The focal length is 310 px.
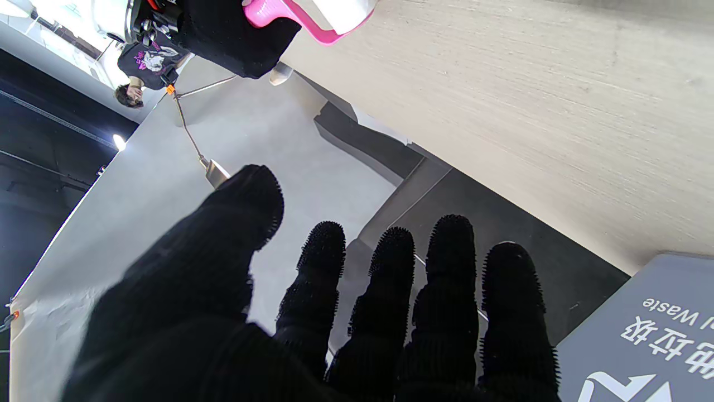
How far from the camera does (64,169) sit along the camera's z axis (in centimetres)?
429.1

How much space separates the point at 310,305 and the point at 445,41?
0.749 feet

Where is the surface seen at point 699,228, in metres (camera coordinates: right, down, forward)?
(0.240, 0.013, 0.204)

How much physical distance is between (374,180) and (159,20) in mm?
459

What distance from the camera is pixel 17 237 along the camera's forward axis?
3.096m

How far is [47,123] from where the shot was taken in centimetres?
457.3

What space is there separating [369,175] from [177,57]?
17.01 inches

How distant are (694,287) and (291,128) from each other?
2.605 feet

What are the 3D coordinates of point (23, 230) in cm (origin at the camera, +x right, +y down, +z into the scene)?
(-347.5, 23.3, 319.2)

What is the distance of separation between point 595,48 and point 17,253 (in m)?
4.455

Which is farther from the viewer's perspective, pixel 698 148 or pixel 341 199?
pixel 341 199

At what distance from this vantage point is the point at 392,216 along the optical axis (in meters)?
0.585

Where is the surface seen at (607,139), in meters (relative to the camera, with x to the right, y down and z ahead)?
(0.173, -0.046, 0.201)

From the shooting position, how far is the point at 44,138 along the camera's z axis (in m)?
4.351

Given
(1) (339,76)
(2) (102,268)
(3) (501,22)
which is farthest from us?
(2) (102,268)

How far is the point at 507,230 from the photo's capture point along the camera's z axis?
1.595 ft

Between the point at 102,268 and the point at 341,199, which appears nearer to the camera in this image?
the point at 341,199

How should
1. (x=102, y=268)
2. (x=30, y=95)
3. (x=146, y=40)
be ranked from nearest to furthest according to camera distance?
(x=146, y=40) → (x=102, y=268) → (x=30, y=95)

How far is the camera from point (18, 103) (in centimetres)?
433.3

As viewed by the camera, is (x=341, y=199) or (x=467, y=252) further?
(x=341, y=199)

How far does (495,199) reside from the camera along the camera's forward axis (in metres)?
0.513

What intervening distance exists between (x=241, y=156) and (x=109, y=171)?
45.9 cm

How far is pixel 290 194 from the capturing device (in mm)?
740
